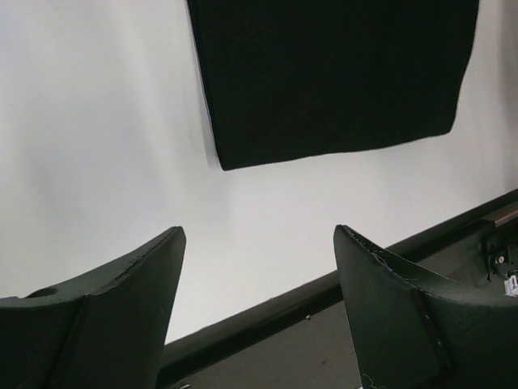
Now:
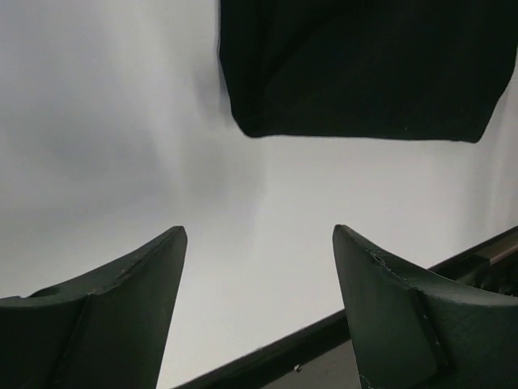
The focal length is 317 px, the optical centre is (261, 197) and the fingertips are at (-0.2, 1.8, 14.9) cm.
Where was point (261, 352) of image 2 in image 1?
[273, 302]
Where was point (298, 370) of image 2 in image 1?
[309, 319]
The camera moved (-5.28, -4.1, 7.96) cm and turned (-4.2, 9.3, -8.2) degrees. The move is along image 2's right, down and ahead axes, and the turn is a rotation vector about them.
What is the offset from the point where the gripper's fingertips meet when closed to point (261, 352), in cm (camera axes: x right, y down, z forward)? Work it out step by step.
In image 1: (273, 302)
Lens distortion: small
Corrected for the turn = (273, 302) rotated by (4.2, -9.3, 8.2) degrees = (208, 275)
Parallax in y = 275 - 352 = -77 px
Pixels from centre = 275 - 197 = 78 px
Depth = (focal length * move down - pixels from centre * move ahead) / parallax = (317 * (-4.1) - 78 * 7.96) / (-77) = (-1299.7 - 620.88) / (-77) = -1920.58 / (-77) = 24.9 cm
Right of the camera ~ -0.1 cm
Down from the camera ~ 12.3 cm
From the fingertips = (right, down, depth) - fingertips = (-0.1, 12.3, 24.9) - (-0.2, 1.8, 14.9) = (0.1, 10.5, 10.0) cm
Between the fingers? no
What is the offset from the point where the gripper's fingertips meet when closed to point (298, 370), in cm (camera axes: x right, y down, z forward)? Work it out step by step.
In image 1: (309, 319)
Lens distortion: small
Corrected for the turn = (309, 319) rotated by (4.2, -9.3, 8.2) degrees = (241, 294)
Parallax in y = 294 - 370 = -76 px
Pixels from centre = 294 - 197 = 97 px
Depth = (focal length * move down - pixels from centre * move ahead) / parallax = (317 * (-4.1) - 97 * 7.96) / (-76) = (-1299.7 - 772.12) / (-76) = -2071.82 / (-76) = 27.3 cm
Right of the camera ~ 3.2 cm
Down from the camera ~ 15.1 cm
From the fingertips = (right, down, depth) - fingertips = (3.2, 15.1, 27.3) - (-0.2, 1.8, 14.9) = (3.4, 13.3, 12.4) cm
Between the fingers? no
